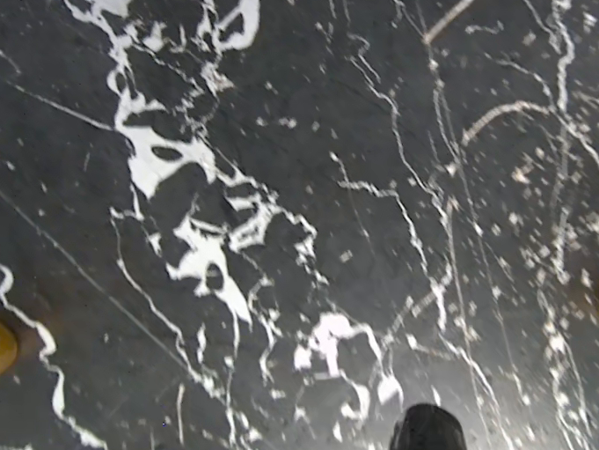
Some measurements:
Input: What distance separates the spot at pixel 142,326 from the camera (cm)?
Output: 22.4 centimeters
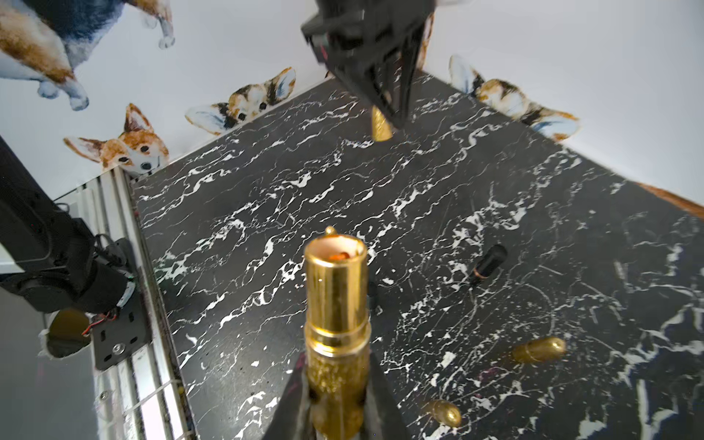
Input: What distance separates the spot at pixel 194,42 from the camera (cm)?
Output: 51.1 centimeters
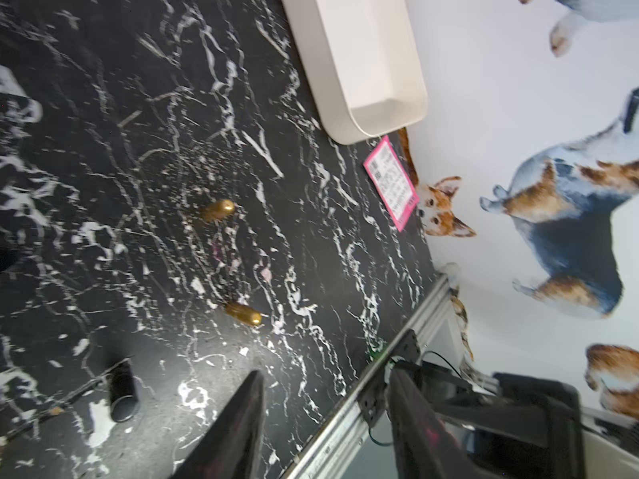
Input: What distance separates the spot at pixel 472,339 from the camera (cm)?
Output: 73.3 centimeters
